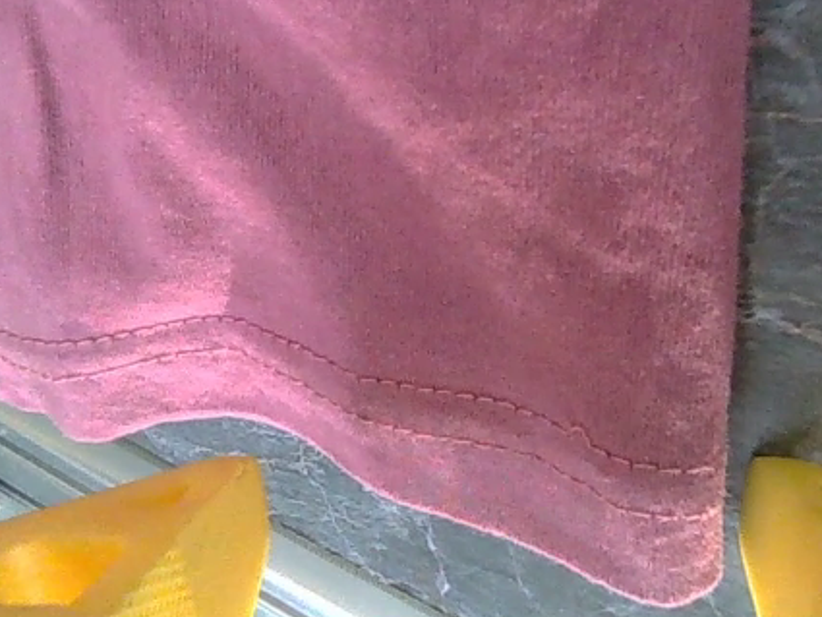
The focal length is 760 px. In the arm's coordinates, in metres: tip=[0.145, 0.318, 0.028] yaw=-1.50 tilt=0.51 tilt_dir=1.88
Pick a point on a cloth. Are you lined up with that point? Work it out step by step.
Cloth: at (310, 76)
Where the gripper would land: (517, 470)
Offset right in the image ≈ -0.029 m
Offset up in the image ≈ 0.047 m
Image right, in the arm's axes = (cos(yaw), sin(yaw)) = (cos(-1.50), sin(-1.50)) = (0.071, -0.997)
Image up, in the arm's axes = (-sin(yaw), cos(yaw)) = (0.997, 0.071)
Move = offset right × image right + offset up × image up = -0.029 × (0.071, -0.997) + 0.047 × (0.997, 0.071) = (0.045, 0.032) m
Target = tip + move = (0.145, 0.318) + (0.045, 0.032) = (0.190, 0.350) m
Length of the move = √(0.045² + 0.032²) = 0.055 m
Lined up (within 0.02 m)? 0.055 ≥ 0.02, so no
